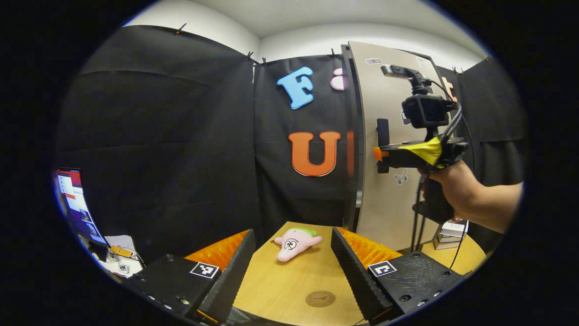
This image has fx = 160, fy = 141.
Prompt: What's the distance between the pink plush toy @ (294, 240) and the door @ (394, 199)? Reply in plain English.
Response: The 3D distance between the pink plush toy @ (294, 240) and the door @ (394, 199) comes to 41.8cm.

Prompt: Identify whichever of the handle @ (382, 130) and the pink plush toy @ (294, 240) lies farther from the camera. Reply in plain English.
Response: Comparing the handle @ (382, 130) with the pink plush toy @ (294, 240), the object at greater depth is the pink plush toy.

Prompt: the depth at the surface at (210, 161)? Reply in plain English.
Response: The distance from the camera to the surface at (210, 161) is 75.6cm.

Prompt: Which is farther away in this picture, the door @ (394, 199) or the surface at (236, 222)? Reply in plain English.
Response: Between the door @ (394, 199) and the surface at (236, 222), the object deeper in the scene is the surface at (236, 222).

Prompt: How long would a straight line from the surface at (391, 235) to the handle @ (382, 130) be? Reply in plain English.
Response: The Euclidean distance from the surface at (391, 235) to the handle @ (382, 130) measures 39.9cm.

Prompt: Which has the larger depth value, the surface at (355, 78) or the surface at (205, 107)? Reply in plain English.
Response: Checking the surface at (355, 78) against the surface at (205, 107), the farther from the camera turns out to be the surface at (205, 107).

Prompt: Compute the depth of the surface at (354, 214) in camera coordinates. Reply in plain English.
Response: Seen from the camera, the surface at (354, 214) lies at a depth of 44.1cm.

Prompt: what depth is the surface at (384, 111) at
Reply in plain English.
Response: From where the picture was taken, the surface at (384, 111) is about 39.1cm away.

